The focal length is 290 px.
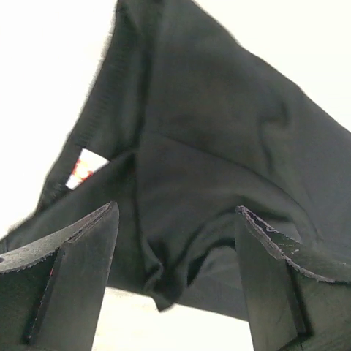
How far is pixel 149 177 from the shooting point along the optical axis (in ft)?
0.67

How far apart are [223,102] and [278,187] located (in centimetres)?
9.0

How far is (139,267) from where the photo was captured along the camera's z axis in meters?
0.24

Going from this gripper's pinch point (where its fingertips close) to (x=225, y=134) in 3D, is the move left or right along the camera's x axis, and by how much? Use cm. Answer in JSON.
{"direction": "right", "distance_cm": 3.6}

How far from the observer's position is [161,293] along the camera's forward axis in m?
0.25

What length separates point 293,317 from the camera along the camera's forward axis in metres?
0.07

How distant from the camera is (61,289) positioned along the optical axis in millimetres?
86

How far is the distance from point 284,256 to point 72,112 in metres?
0.15

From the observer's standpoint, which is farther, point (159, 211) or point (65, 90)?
point (159, 211)

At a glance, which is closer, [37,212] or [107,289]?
[37,212]

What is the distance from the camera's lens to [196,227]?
0.773ft

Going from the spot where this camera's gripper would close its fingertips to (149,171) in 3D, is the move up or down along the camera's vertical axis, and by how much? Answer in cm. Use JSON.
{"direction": "up", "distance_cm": 2.1}

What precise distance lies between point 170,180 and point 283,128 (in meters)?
0.09

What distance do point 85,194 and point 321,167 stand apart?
189mm

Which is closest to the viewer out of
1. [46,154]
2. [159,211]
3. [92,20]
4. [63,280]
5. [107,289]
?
[63,280]

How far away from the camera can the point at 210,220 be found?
0.772 feet

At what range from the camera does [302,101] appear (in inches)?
8.12

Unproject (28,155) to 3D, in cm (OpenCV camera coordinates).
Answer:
(-9.1, -1.2, 18.0)

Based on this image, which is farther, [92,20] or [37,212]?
[37,212]

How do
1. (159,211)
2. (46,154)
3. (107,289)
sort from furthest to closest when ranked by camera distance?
(107,289) → (159,211) → (46,154)

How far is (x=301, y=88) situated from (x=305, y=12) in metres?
0.05

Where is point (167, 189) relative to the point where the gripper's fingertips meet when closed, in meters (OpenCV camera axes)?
(-0.006, -0.009, 0.062)

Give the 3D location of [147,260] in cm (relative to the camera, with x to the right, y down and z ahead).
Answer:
(-2.3, 7.0, 23.5)

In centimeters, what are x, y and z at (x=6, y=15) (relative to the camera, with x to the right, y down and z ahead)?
(-8.6, -8.2, 14.9)

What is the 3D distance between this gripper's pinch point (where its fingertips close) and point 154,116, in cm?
7.0

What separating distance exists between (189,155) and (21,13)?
125mm

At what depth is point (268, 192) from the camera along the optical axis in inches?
9.31
